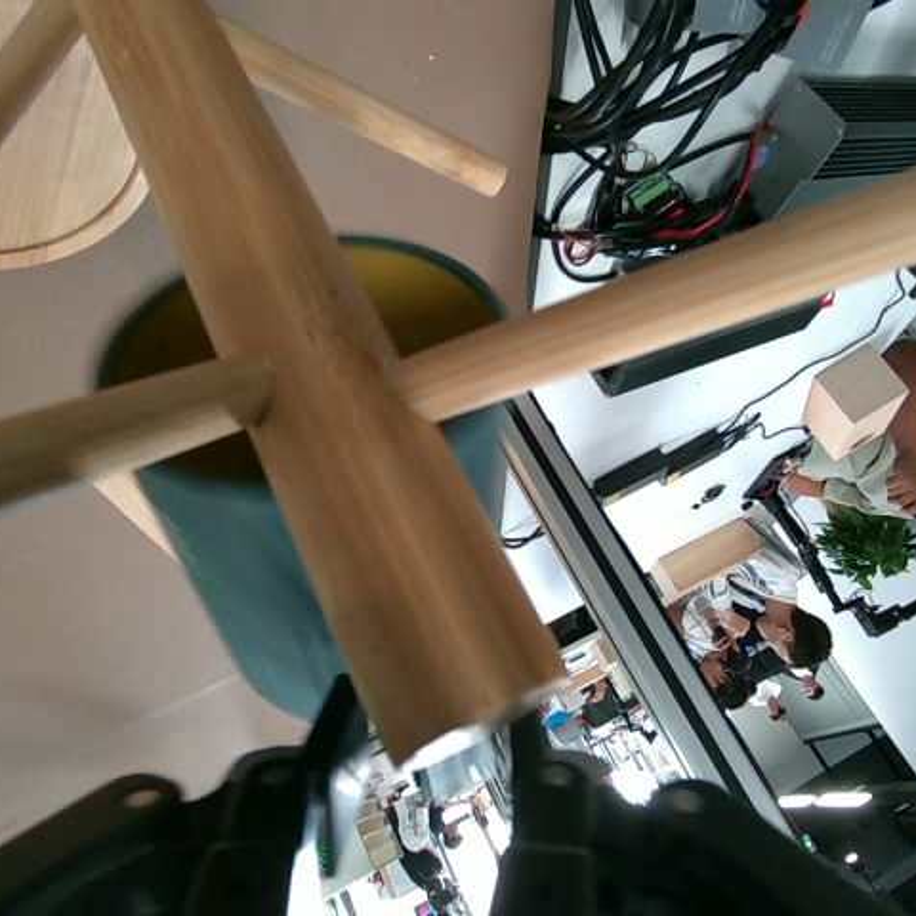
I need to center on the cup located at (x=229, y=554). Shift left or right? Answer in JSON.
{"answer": "left"}
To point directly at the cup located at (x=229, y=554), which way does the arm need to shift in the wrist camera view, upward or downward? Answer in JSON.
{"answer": "up"}
